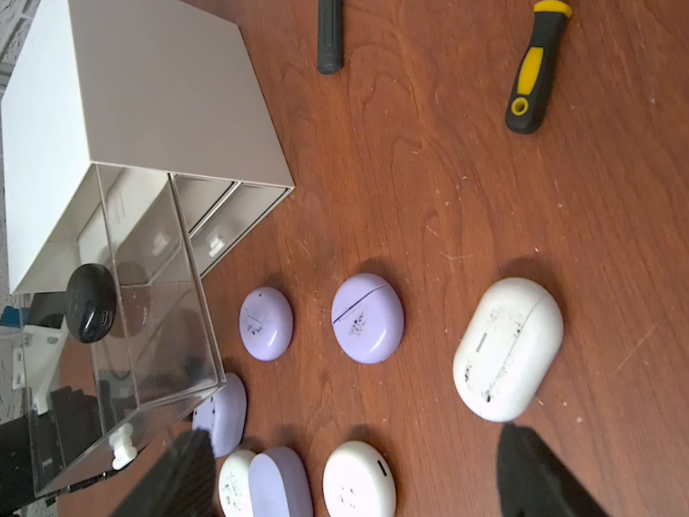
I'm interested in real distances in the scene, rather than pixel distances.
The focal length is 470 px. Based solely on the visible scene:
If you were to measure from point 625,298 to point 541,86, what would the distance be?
98 millimetres

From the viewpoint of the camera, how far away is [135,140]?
0.281 metres

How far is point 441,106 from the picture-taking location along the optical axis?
264mm

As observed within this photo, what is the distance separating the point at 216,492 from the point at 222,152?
0.260 m

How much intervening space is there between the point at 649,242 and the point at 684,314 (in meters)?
0.029

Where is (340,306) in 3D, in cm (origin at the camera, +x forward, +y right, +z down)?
(29.4, -0.2, 2.5)

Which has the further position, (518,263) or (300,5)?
(300,5)

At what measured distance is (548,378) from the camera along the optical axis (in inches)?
9.03

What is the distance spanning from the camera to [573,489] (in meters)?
0.077

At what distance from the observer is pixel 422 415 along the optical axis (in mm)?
279

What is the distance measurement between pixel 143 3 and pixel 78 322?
0.219 meters

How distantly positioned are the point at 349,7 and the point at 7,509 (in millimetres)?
404

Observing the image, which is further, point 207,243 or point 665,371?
point 207,243

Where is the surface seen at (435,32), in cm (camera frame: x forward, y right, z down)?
(26.4, 5.5, -12.7)

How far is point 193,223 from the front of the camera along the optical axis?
34.7 centimetres

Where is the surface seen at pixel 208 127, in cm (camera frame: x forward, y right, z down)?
(32.6, -9.6, -8.8)

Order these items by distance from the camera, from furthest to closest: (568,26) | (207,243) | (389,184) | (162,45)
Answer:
(207,243) → (162,45) → (389,184) → (568,26)

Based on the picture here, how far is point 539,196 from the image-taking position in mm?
228

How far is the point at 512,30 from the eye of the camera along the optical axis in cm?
23.3

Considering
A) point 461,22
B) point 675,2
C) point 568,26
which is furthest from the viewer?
point 461,22

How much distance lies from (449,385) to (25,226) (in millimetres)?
294

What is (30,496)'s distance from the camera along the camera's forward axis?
1.193 ft
